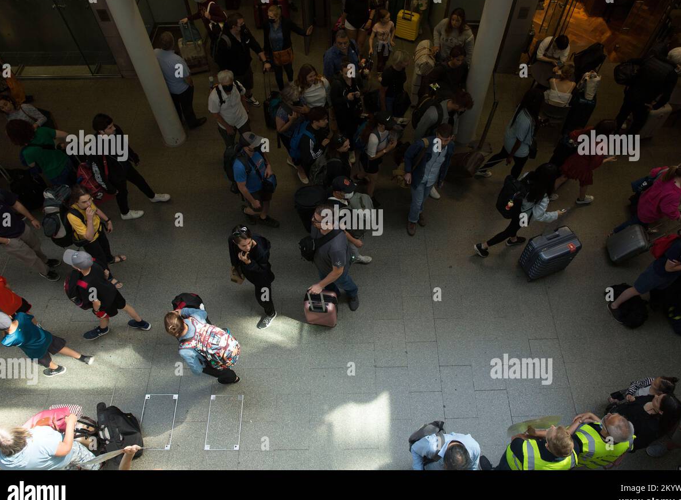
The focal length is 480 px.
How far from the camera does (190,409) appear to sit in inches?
205

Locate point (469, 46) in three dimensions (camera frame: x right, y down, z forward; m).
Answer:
(1.94, -3.06, 7.19)

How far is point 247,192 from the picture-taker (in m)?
5.90

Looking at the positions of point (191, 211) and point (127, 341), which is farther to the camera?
point (191, 211)

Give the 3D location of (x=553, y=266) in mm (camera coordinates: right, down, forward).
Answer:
(2649, 203, 5943)

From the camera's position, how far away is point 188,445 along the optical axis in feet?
16.4

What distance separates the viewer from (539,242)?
19.3ft

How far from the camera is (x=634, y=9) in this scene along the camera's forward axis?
31.8ft

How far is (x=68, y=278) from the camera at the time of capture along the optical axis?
4766mm

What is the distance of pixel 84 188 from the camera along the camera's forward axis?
5.89 meters

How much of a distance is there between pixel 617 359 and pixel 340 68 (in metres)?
5.22

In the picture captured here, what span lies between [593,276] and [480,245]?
1.50m

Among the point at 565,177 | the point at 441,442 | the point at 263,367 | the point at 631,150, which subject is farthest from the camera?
the point at 631,150

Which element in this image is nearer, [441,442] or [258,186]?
[441,442]

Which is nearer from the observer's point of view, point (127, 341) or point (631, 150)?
point (127, 341)

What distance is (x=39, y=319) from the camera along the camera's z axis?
5839 mm

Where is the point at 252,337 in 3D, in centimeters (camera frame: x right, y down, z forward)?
(-102, 103, 570)

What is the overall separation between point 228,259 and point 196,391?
1.78 m

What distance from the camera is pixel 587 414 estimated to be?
4.34 metres

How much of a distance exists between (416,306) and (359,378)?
3.87 feet

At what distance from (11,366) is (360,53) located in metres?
7.28

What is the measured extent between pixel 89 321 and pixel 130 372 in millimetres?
908

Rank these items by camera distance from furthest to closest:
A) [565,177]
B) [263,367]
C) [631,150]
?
[631,150] → [565,177] → [263,367]
